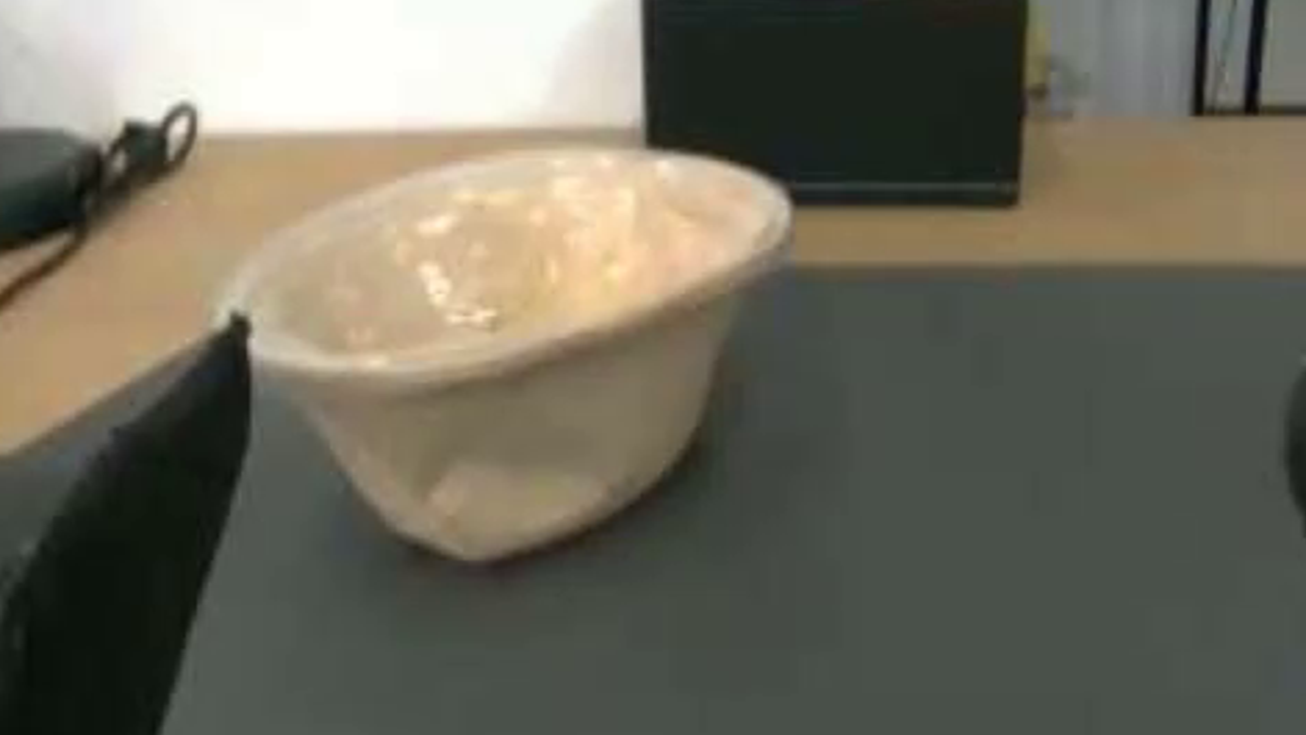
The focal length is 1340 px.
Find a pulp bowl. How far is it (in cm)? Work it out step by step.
Position in the image: (508, 339)
Edge pixels: (302, 421), (787, 251)
Apparent size = sqrt((787 - 302)**2 + (421 - 251)**2) = 514 px
Real size ~ 15.7 cm
Depth = focal length * real size / apparent size = 1340 * 15.7 / 514 = 40.9 cm
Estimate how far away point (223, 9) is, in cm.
89.7
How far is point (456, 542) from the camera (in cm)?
41.7
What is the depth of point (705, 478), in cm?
46.8
